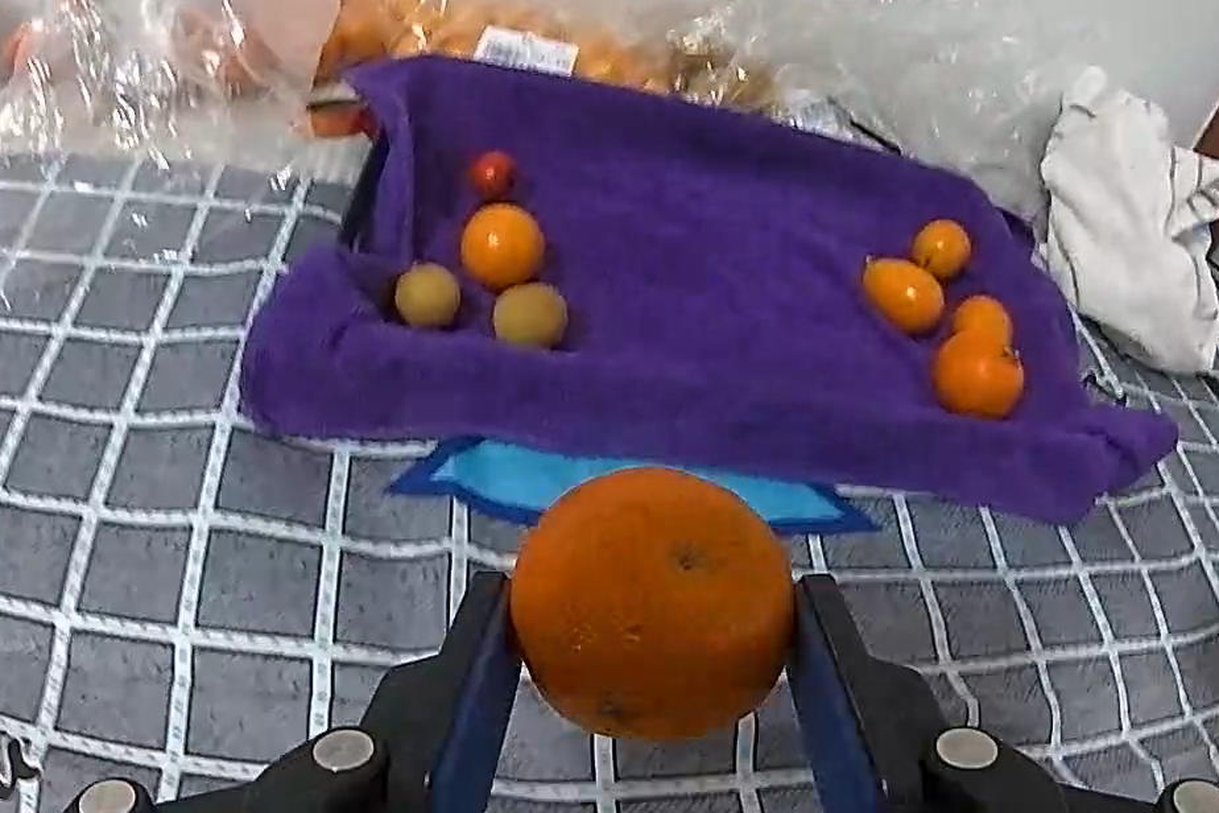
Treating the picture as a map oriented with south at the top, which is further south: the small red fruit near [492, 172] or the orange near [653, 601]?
The small red fruit
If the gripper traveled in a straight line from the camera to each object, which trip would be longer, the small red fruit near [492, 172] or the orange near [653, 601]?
The small red fruit
